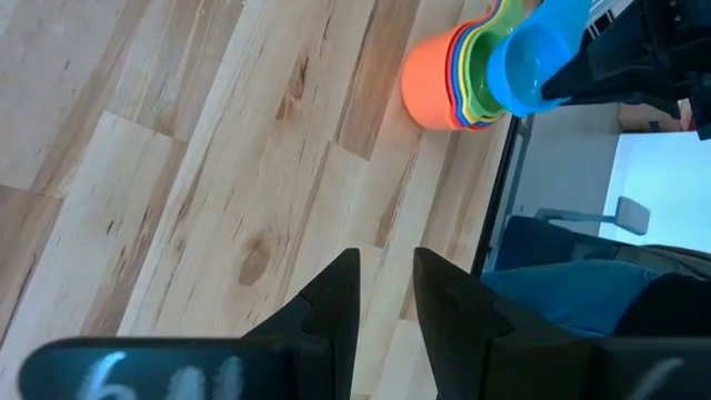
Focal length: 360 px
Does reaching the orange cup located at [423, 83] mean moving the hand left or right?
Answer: right
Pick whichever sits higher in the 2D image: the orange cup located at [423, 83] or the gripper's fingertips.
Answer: the orange cup located at [423, 83]
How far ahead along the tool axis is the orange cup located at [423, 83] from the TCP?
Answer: 0.204 meters
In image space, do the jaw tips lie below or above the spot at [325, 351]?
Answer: above
